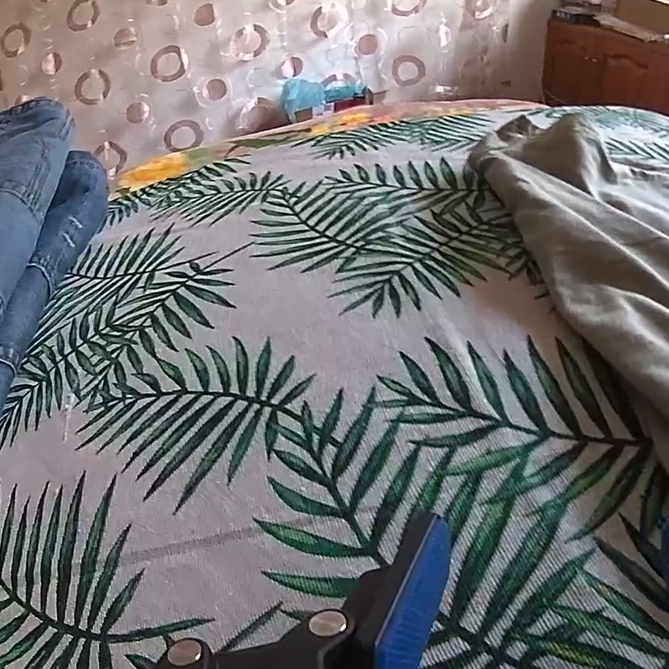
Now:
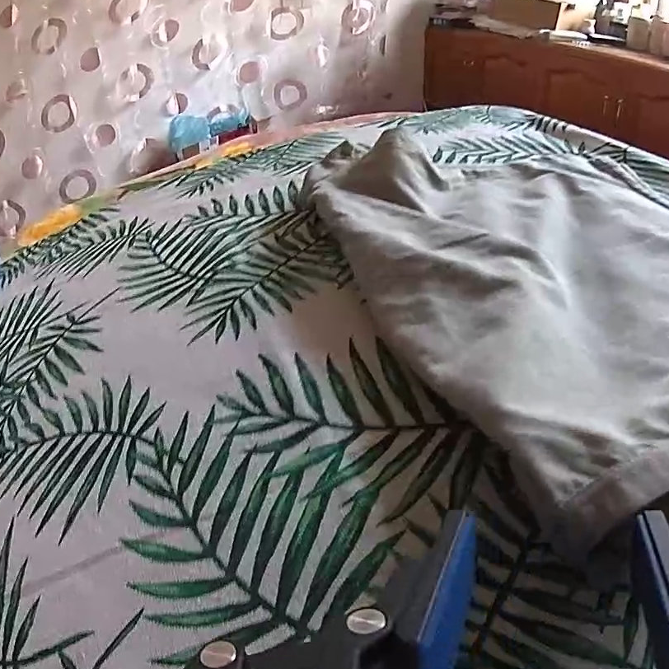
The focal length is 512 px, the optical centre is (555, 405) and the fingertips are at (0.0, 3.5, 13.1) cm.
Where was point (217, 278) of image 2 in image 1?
[370, 249]
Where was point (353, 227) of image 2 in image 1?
[542, 210]
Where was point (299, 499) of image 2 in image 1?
[479, 503]
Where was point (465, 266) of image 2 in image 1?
[651, 270]
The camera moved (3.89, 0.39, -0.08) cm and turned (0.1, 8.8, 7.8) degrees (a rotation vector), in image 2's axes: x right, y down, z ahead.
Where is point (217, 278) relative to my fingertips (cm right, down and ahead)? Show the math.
In image 1: (370, 249)
Lens distortion: too large to triangulate
Depth by eye ~ 21.2 cm
Right of the camera ~ -17.1 cm
Down from the camera ~ -6.4 cm
Offset = (right, down, depth) - fingertips = (-17.1, -6.4, 21.2) - (0.0, 3.5, 13.1) = (-17.1, -9.9, 8.1) cm
Between the fingers? no
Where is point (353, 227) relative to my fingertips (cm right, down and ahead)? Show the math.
In image 1: (542, 210)
Lens distortion: too large to triangulate
Depth by eye ~ 21.4 cm
Right of the camera ~ -9.3 cm
Down from the camera ~ -8.2 cm
Offset = (right, down, depth) - fingertips = (-9.3, -8.2, 21.4) - (0.0, 3.5, 13.1) = (-9.3, -11.7, 8.3) cm
Between the fingers? no
